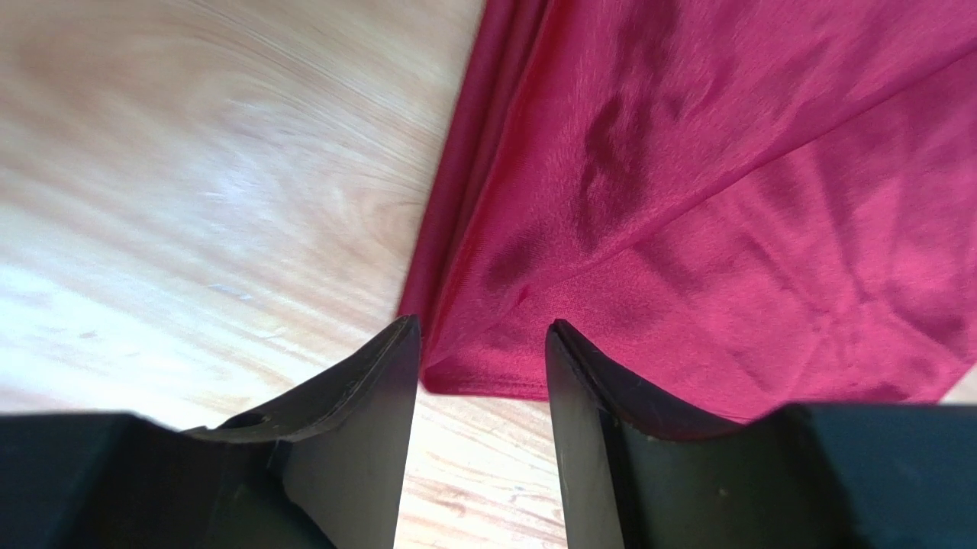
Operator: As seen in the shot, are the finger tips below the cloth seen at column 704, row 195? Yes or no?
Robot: Yes
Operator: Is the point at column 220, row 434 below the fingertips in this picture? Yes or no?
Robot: Yes
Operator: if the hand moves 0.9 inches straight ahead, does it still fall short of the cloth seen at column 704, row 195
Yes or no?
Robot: Yes
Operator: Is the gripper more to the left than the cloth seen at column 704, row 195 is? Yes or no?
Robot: Yes
